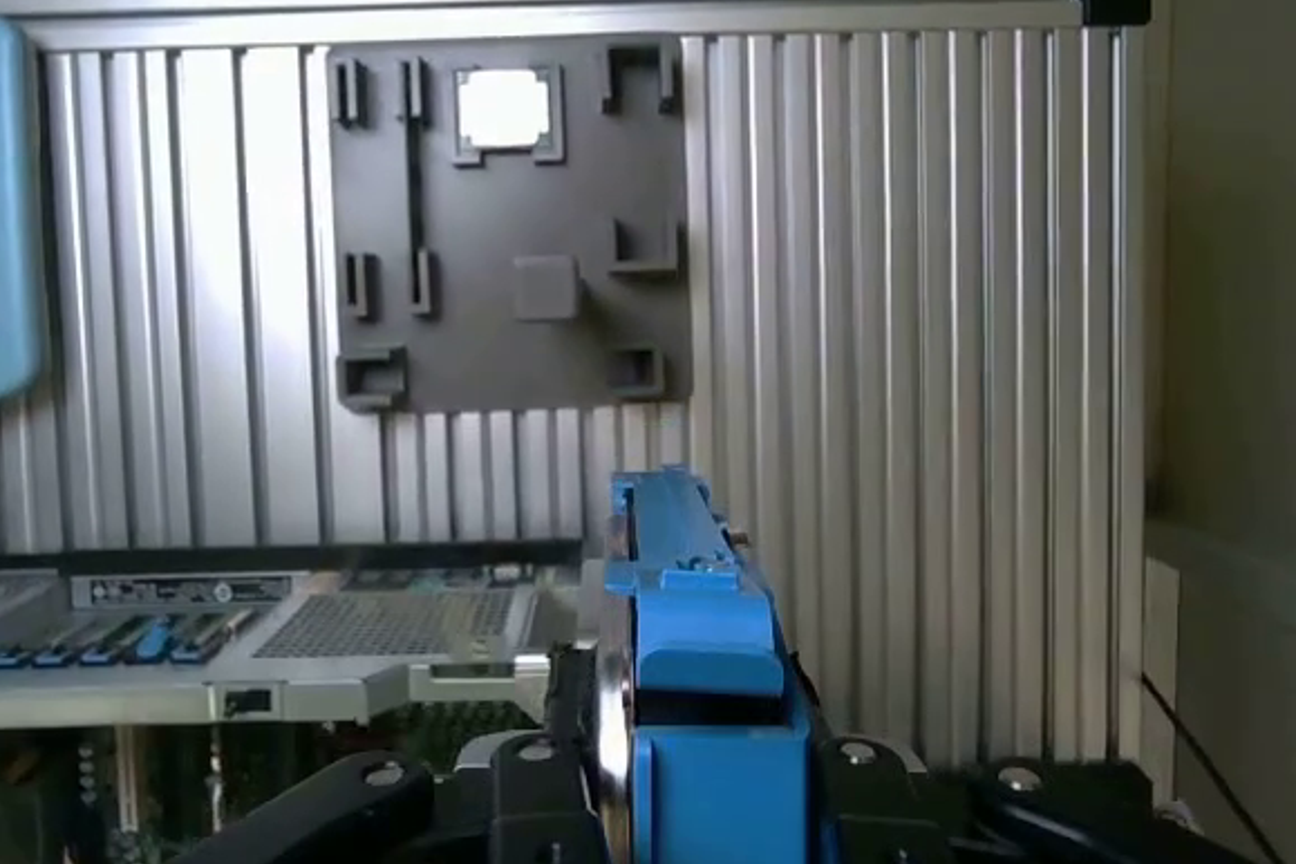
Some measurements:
<question>the grey fixture, width
A rough figure will do.</question>
<answer>~20 cm</answer>
<question>If I drew a straight line from the grey fixture @ (x=509, y=224) to the small silver chip @ (x=504, y=108), how long would it be? A rough figure will do.</question>
<answer>~7 cm</answer>
